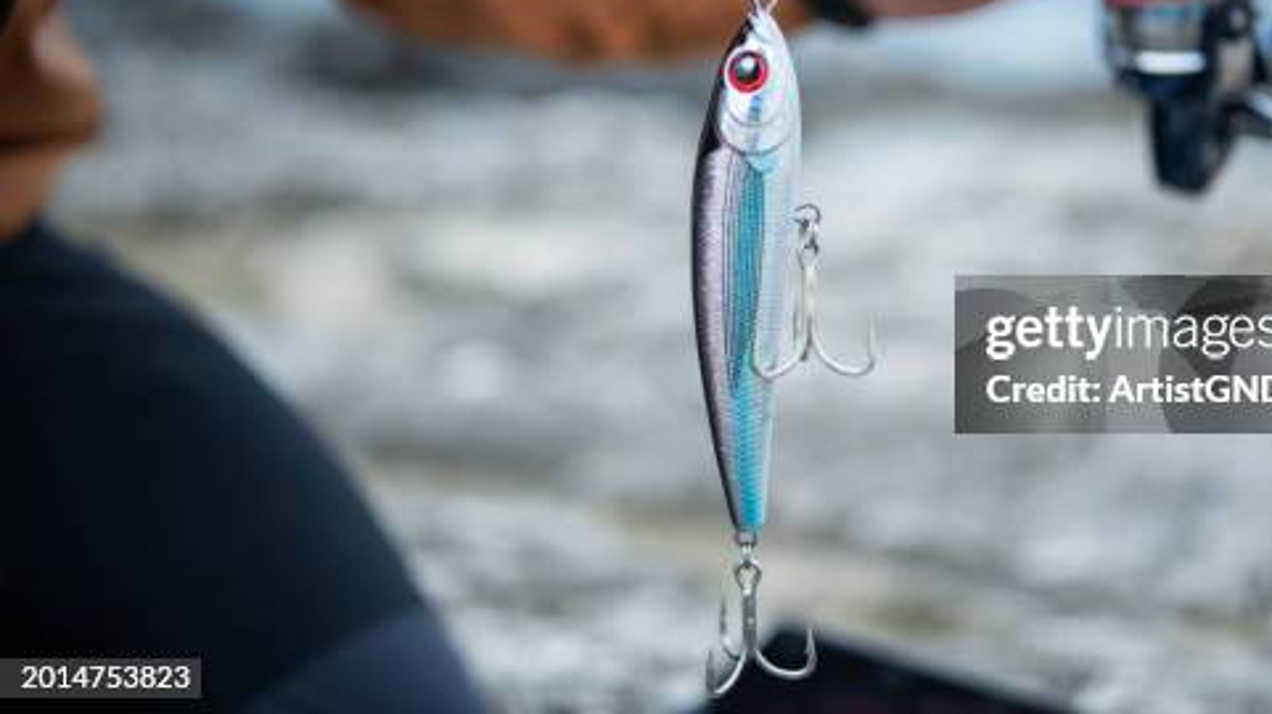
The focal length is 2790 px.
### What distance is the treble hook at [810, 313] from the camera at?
It's roughly 53.3 cm from the lens.

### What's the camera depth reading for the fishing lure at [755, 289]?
About 53.7 cm from the camera.

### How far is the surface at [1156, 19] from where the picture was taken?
It's 66.4 cm away.

